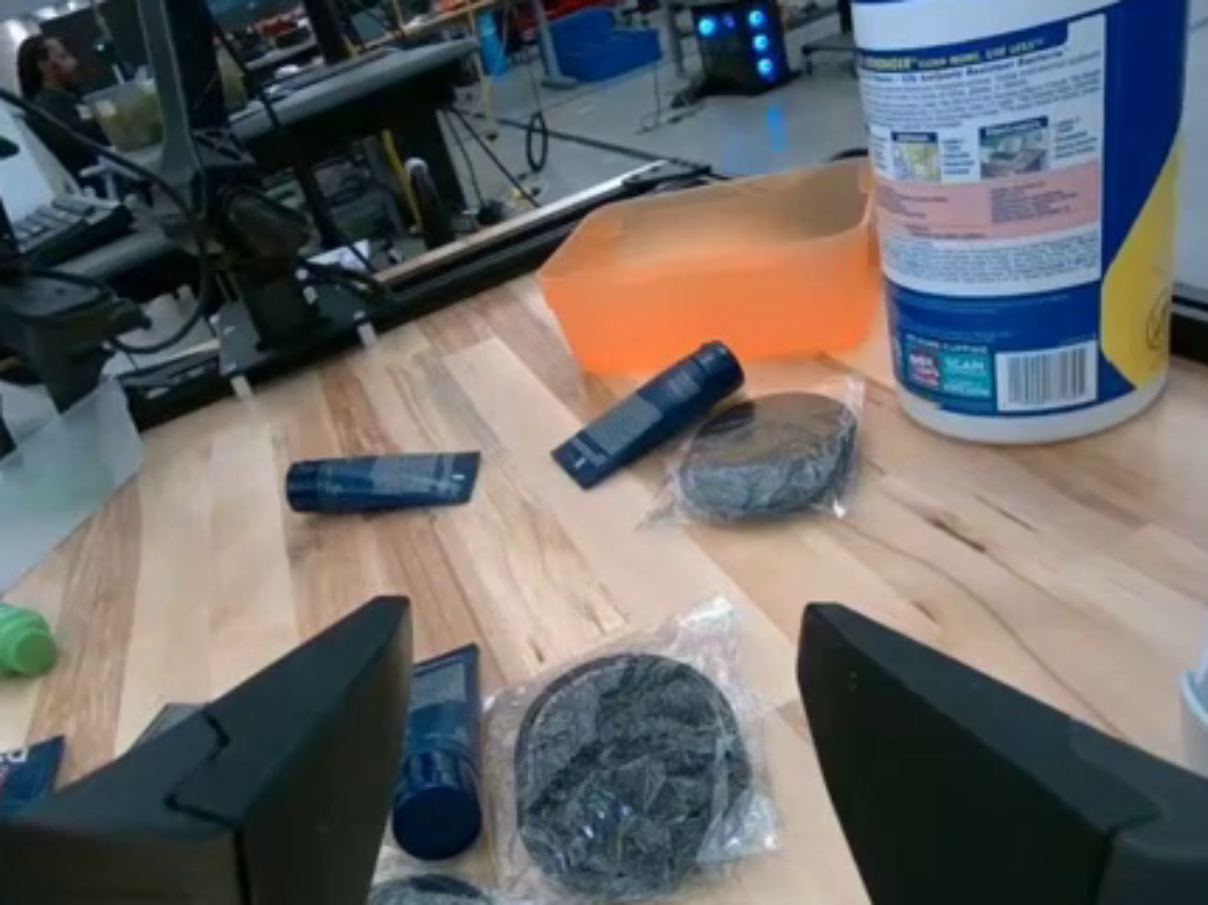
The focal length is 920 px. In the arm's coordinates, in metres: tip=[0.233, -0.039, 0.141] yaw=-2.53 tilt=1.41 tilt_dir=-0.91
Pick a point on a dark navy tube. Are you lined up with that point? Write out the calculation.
Dark navy tube: at (703, 378)
Spot straight below the gripper: below the picture
Gap right in the picture ≈ 0.044 m
Gap up in the picture ≈ 0.344 m
Picture right, in the arm's axes = (cos(yaw), sin(yaw)) = (cos(-2.53), sin(-2.53)) = (-0.819, -0.574)
Picture up, in the arm's axes = (-sin(yaw), cos(yaw)) = (0.574, -0.819)
Move = gap right · picture right + gap up · picture up = 0.044 · (-0.819, -0.574) + 0.344 · (0.574, -0.819) = (0.161, -0.307) m
Goal = tip + move = (0.233, -0.039) + (0.161, -0.307) = (0.394, -0.346) m
Distance to move = √(0.161² + (-0.307)²) = 0.347 m
Lined up (within 0.02 m)? 0.347 ≥ 0.02, so no
